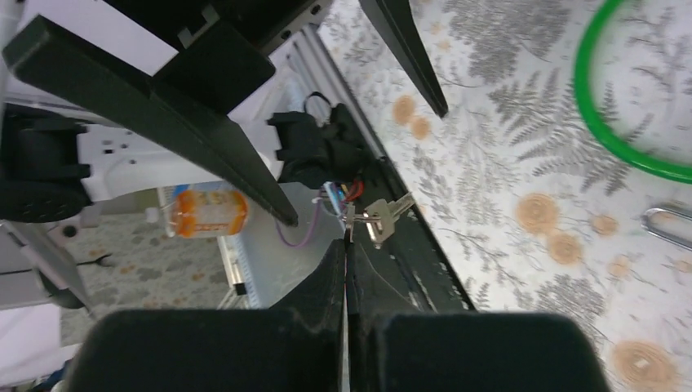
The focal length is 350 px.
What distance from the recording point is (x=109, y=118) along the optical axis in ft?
0.439

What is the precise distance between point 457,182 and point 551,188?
102mm

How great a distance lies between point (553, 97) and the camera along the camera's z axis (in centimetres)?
33.4

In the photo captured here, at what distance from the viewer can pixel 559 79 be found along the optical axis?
1.083 feet

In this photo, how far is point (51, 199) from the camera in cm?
30.9

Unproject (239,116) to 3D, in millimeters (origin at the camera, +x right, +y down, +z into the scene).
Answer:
(-234, -178, 750)

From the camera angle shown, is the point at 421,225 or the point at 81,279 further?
the point at 81,279

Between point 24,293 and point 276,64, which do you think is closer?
point 276,64

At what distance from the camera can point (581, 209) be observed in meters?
0.317

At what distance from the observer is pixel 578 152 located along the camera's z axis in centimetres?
31.8

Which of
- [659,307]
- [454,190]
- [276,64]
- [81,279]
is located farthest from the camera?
[276,64]

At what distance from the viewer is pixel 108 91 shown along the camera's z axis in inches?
4.97

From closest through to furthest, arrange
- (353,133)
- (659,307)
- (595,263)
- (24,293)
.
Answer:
(659,307) < (595,263) < (353,133) < (24,293)

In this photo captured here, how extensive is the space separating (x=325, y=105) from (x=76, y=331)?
1.877m

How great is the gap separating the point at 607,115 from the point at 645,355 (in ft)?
0.657

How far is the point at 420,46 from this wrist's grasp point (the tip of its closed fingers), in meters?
0.088

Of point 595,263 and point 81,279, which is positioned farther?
point 81,279

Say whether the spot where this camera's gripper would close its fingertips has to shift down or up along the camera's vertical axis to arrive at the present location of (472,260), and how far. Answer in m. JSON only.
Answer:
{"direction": "down", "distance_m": 0.050}

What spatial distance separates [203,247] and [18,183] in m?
2.081

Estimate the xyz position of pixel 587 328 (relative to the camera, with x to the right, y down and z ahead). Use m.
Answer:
(0.213, 0.115, 0.312)

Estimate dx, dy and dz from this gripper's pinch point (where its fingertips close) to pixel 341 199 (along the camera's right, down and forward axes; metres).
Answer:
(-0.012, -0.019, 0.418)

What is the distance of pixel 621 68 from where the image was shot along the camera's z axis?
0.295 meters

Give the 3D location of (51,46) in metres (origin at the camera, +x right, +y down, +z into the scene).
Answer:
(-0.092, -0.048, 0.108)

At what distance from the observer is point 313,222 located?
2.043 ft

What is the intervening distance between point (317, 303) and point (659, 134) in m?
0.329

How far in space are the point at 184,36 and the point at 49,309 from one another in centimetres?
252.0

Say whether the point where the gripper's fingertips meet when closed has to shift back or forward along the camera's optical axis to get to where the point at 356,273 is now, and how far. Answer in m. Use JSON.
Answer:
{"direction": "back", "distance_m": 0.049}
